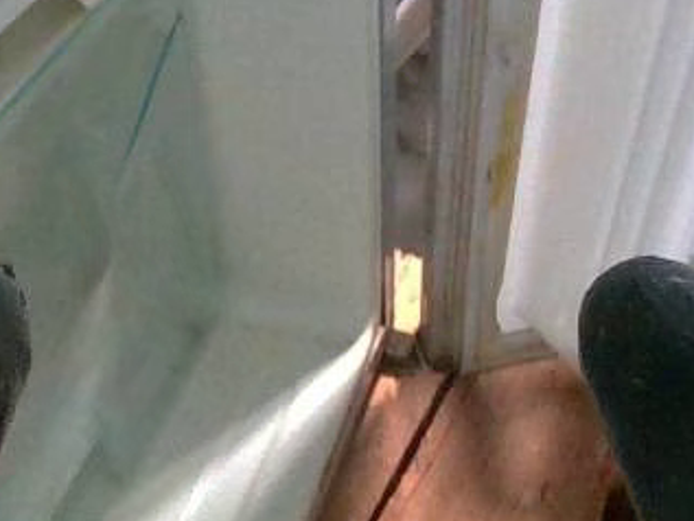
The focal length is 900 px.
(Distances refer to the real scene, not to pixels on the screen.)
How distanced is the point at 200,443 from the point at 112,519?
2.33 inches

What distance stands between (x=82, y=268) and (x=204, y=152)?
9.5cm

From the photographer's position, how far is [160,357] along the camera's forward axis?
457mm

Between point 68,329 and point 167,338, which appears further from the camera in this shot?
point 167,338

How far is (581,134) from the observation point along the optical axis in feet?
1.166

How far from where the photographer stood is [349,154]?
407mm

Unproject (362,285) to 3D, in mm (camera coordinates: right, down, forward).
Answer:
(7, 13, 476)

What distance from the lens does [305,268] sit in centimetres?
47.3

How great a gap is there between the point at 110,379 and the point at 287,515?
0.357 feet

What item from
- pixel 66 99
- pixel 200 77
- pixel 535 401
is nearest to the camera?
pixel 66 99

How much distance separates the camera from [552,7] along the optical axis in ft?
1.081

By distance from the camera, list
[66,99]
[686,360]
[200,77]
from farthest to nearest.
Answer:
1. [200,77]
2. [66,99]
3. [686,360]

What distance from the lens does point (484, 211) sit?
1.375 ft

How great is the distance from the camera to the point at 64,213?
328 millimetres

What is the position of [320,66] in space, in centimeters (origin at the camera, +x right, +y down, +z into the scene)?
(-1.2, -8.1, 37.3)

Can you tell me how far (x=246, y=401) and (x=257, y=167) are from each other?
129 millimetres

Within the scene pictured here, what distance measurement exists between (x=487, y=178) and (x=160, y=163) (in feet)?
0.479

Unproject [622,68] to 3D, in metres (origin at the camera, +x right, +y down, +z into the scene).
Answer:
(0.094, -0.066, 0.317)

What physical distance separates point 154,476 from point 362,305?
0.143 m

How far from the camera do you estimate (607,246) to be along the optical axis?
0.369 m

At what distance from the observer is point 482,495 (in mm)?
501

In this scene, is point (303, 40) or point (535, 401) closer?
point (303, 40)

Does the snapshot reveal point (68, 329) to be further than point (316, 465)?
No
